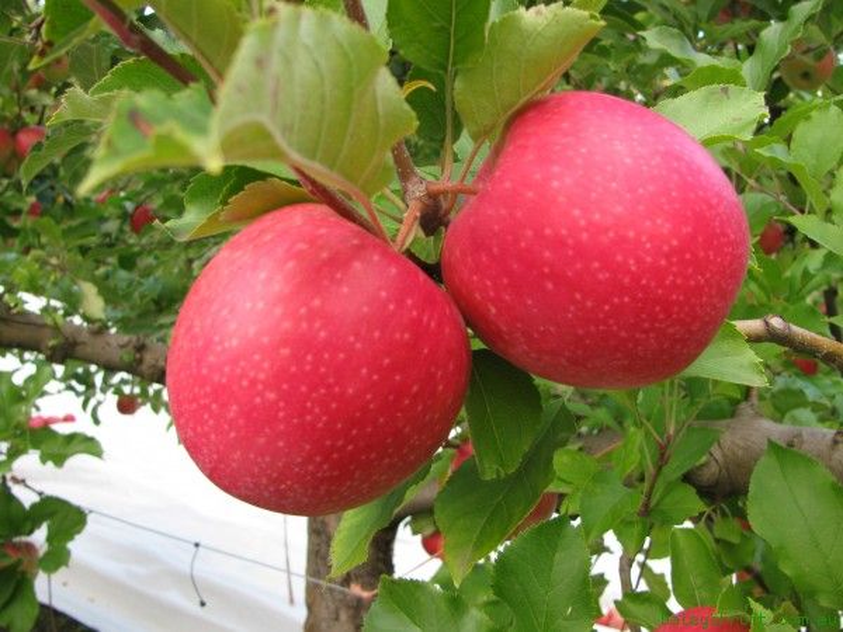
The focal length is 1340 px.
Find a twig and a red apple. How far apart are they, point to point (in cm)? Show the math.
Twig: at (333, 201), depth ≈ 33.9 cm
Red apple: at (314, 364), depth ≈ 31.6 cm
Gap across the image ≈ 4.1 cm
Depth gap = 33.9 - 31.6 = 2.3 cm
Distance = √(gap across the image² + depth gap²) = √(4.1² + 2.3²) = 4.7 cm
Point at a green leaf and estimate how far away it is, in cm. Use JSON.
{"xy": [491, 504], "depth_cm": 41.3}
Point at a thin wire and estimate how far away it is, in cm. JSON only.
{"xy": [197, 544], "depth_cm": 111.7}
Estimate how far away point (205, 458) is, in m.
0.332
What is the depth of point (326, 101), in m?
0.274
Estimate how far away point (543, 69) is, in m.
0.329
